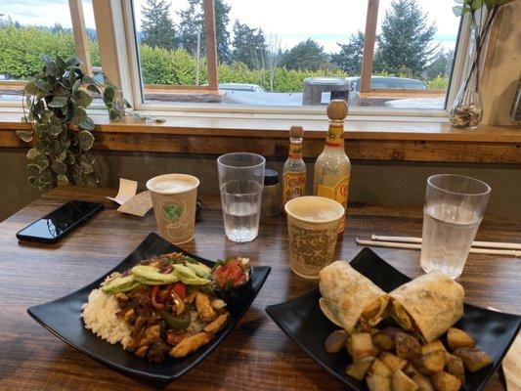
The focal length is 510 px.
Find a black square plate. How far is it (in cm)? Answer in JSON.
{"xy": [119, 357], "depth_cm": 53.6}
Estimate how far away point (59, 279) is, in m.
0.668
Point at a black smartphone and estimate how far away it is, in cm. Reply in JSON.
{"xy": [59, 222], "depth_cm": 80.3}
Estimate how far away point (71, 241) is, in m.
0.758
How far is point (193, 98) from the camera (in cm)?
115.2
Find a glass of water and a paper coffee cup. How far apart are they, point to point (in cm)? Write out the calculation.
Glass of water: at (451, 221), depth ≈ 70.3 cm
Paper coffee cup: at (312, 233), depth ≈ 64.9 cm
Difference in the image plane ≈ 19.9 cm
Depth difference = 70.3 - 64.9 = 5.4 cm
Total distance = √(difference in the image plane² + depth difference²) = √(19.9² + 5.4²) = 20.6 cm
